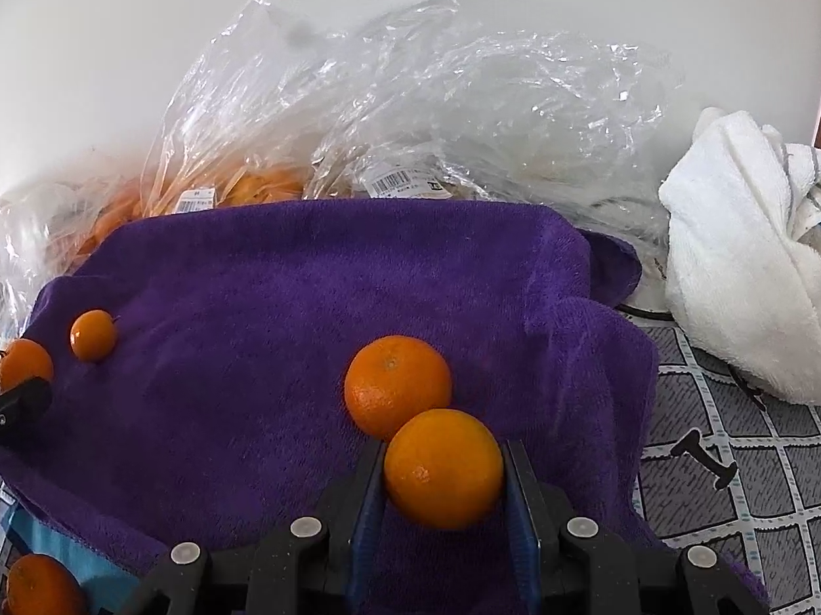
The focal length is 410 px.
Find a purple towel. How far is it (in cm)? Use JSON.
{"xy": [211, 430], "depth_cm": 15.3}
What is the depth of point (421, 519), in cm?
9.9
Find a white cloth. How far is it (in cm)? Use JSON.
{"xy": [758, 291], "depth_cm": 13.8}
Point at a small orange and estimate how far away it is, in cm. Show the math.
Location: (444, 471)
Edge pixels: (384, 469), (503, 469)
Size in the image = 503 - 384 = 119 px
Real size: about 3.1 cm
Depth = focal length * real size / size in the image = 410 * 3.1 / 119 = 10.7 cm
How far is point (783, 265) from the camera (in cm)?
12.7
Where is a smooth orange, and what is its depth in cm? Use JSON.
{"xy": [94, 336], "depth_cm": 17.0}
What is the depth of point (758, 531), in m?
0.11
